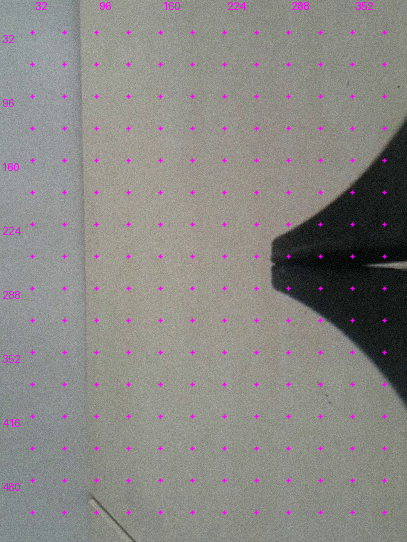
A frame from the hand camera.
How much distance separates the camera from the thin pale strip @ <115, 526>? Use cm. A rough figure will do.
Approximately 62 cm
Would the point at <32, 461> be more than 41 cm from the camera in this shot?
Yep
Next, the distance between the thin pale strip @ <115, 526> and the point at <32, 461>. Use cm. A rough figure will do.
Approximately 15 cm
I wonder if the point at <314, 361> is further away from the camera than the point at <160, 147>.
Nope
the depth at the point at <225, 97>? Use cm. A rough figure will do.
Approximately 39 cm
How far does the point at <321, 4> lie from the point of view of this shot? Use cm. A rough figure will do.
Approximately 31 cm
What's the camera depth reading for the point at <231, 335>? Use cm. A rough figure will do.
Approximately 41 cm
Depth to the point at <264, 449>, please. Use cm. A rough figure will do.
Approximately 38 cm
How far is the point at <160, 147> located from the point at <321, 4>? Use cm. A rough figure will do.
Approximately 22 cm
